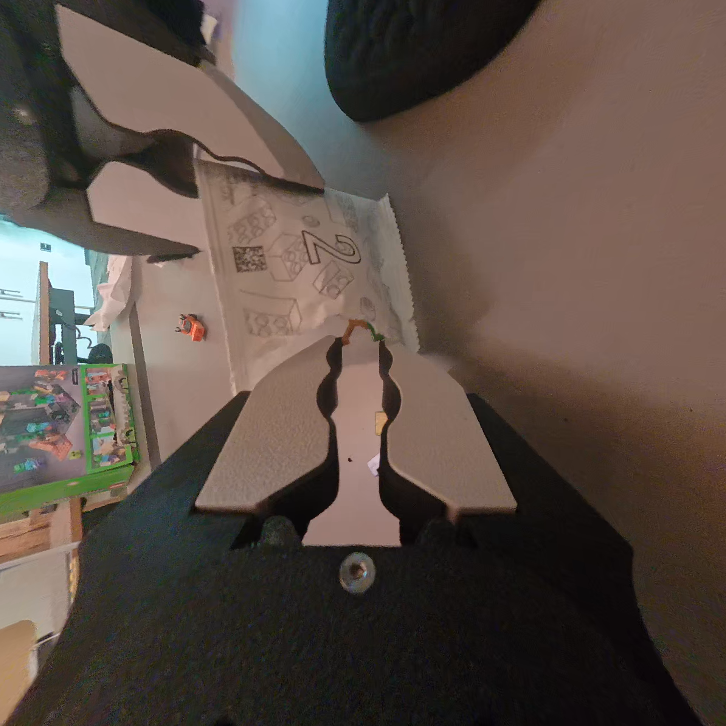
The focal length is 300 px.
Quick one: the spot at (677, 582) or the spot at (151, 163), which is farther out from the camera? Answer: spot at (151, 163)
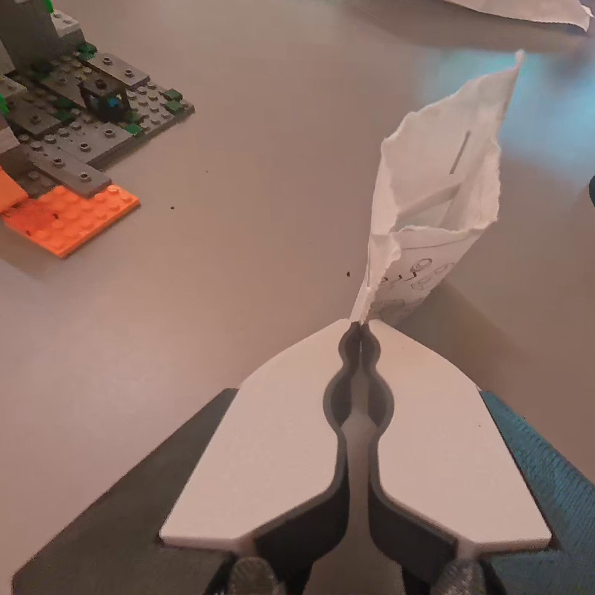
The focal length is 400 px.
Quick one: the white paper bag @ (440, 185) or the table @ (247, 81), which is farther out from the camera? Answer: table
